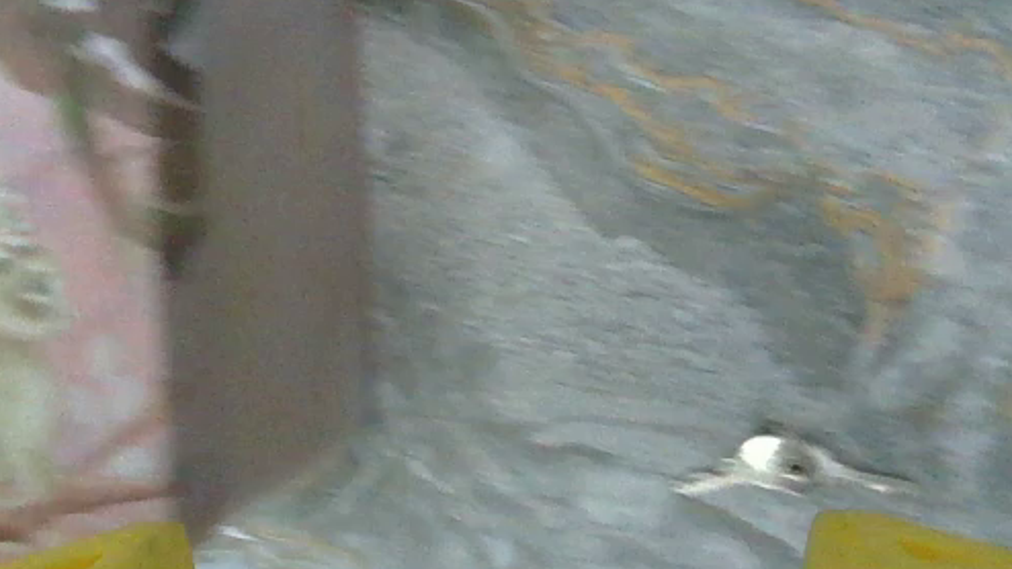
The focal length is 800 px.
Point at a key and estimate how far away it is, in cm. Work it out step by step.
Location: (779, 465)
Opposite edges: (789, 434), (790, 491)
Size in the image = √((790 − 789)² + (491 − 434)²) = 57 px
Actual size ≈ 1.4 cm
Distance from the camera = focal length × actual size ÷ size in the image = 800 × 1.4 ÷ 57 = 19.6 cm
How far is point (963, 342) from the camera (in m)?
0.17
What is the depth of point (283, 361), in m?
0.18
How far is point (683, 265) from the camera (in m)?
0.19
